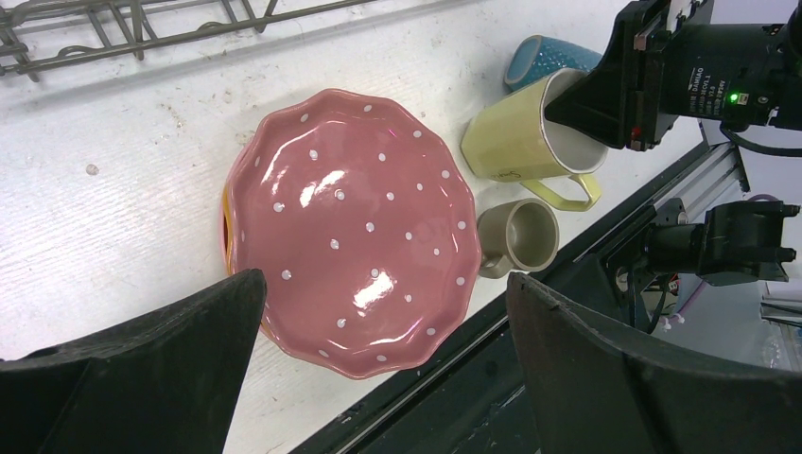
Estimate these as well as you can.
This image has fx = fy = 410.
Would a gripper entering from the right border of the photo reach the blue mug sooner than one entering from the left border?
yes
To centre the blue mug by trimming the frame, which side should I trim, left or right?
left
